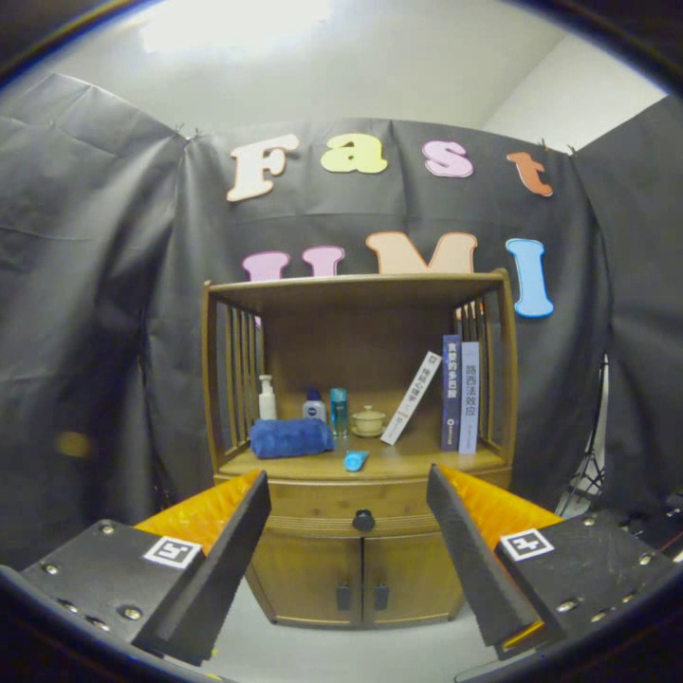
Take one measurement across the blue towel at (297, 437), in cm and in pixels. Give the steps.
Actual size ≈ 16.9 cm
Edge pixels: (250, 439), (332, 437)
Size in pixels = √((332 - 250)² + (439 - 437)²) = 82 px
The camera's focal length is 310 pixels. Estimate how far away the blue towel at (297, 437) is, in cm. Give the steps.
Depth = focal length · actual size / size in pixels = 310 · 16.9 / 82 = 63.9 cm
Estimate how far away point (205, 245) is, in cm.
86.9
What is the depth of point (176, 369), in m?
0.819
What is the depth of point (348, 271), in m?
0.883
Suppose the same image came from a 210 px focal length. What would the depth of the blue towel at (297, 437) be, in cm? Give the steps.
Depth = focal length · actual size / size in pixels = 210 · 16.9 / 82 = 43.3 cm
